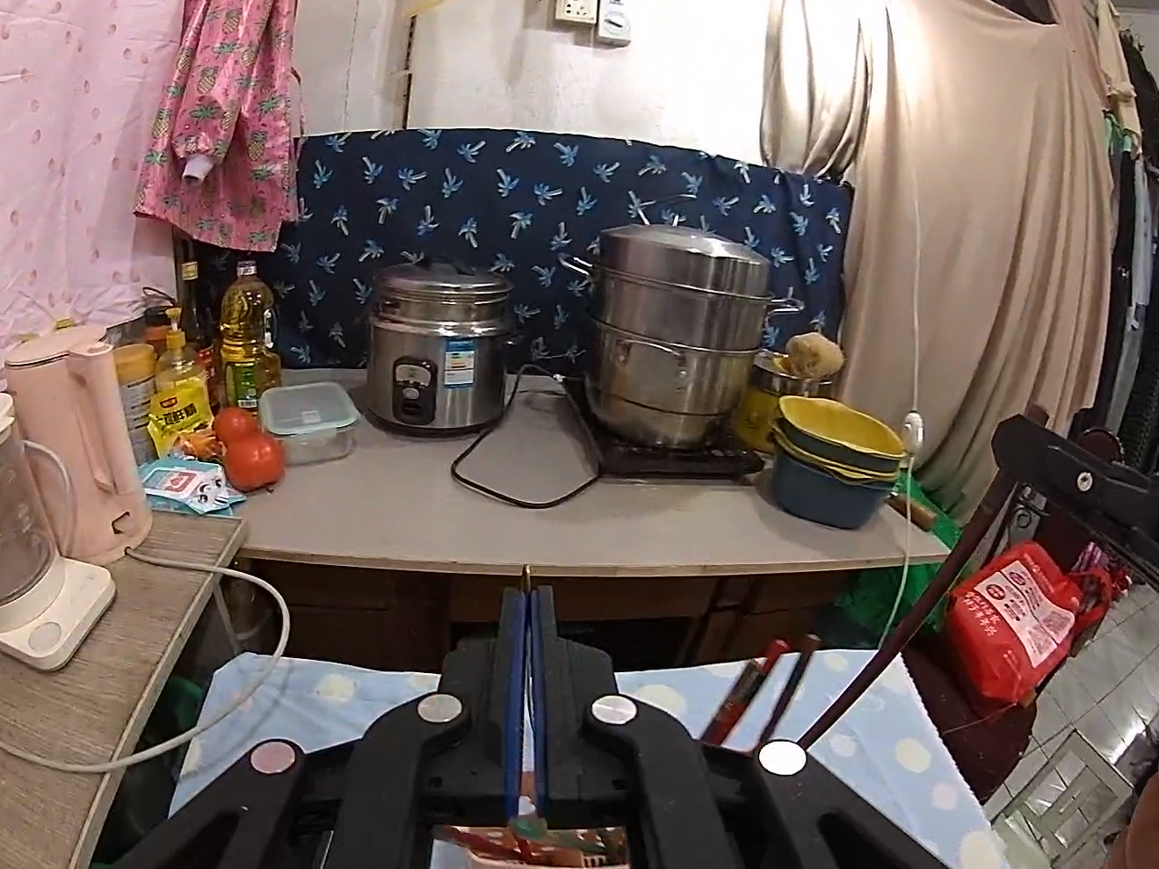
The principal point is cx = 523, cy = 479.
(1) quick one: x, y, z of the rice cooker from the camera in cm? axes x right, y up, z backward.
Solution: (-13.1, 21.2, -79.2)
